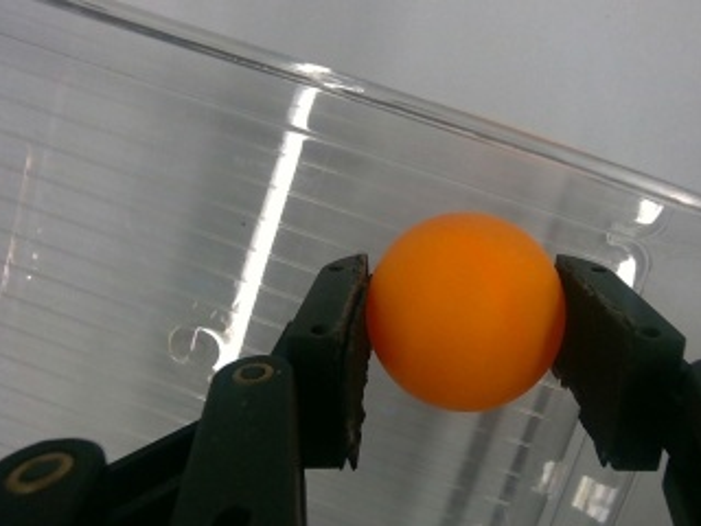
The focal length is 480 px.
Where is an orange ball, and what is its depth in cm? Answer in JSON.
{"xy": [467, 301], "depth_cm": 7.6}
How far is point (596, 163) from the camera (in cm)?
14.8
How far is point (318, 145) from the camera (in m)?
0.153
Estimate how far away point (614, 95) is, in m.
0.145
